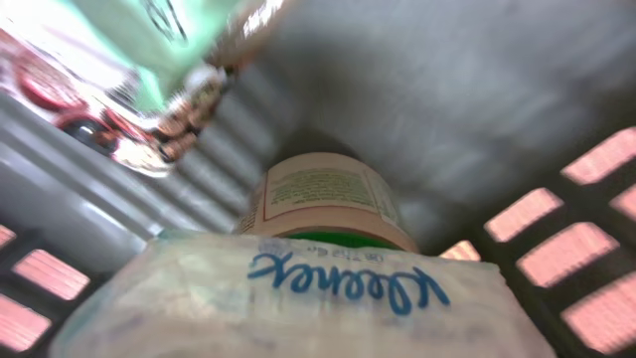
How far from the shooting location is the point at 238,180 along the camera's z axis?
0.485 ft

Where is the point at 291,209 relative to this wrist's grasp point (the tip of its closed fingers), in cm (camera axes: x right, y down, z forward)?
(-0.7, -2.5, 0.2)

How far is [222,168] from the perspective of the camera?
145 millimetres

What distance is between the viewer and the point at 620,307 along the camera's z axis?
9.0 cm

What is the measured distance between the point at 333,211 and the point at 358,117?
2.17 inches

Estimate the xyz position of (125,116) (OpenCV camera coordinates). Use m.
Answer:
(-0.067, -0.022, 0.111)

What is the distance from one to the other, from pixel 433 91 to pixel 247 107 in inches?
2.99

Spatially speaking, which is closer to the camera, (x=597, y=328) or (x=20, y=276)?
(x=597, y=328)

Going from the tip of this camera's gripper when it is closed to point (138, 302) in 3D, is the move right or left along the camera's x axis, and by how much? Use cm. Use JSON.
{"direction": "left", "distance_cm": 3.0}

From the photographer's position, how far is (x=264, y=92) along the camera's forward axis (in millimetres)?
130

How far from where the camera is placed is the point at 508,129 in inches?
5.35

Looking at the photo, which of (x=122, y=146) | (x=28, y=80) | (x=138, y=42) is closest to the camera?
(x=138, y=42)

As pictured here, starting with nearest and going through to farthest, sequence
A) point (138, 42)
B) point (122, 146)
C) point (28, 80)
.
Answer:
1. point (138, 42)
2. point (28, 80)
3. point (122, 146)

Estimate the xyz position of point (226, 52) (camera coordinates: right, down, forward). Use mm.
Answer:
(-28, -39, 97)

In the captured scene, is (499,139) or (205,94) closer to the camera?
(205,94)

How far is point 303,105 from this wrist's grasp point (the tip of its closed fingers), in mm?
74

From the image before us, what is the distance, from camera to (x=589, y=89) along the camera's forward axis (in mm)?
128

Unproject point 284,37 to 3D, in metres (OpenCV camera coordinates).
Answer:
(-0.013, -0.054, 0.121)

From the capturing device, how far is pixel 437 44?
0.403 feet

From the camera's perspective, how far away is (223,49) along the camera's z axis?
9.3 centimetres

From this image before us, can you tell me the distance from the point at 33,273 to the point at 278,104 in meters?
0.125

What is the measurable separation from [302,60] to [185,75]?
53 millimetres

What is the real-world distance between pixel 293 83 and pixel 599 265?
121 mm

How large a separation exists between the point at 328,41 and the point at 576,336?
0.125 meters

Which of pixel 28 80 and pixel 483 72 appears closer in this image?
pixel 28 80

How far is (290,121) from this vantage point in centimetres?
13.6

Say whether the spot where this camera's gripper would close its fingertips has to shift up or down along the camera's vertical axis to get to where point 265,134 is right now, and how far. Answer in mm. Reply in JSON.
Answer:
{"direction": "up", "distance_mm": 53}
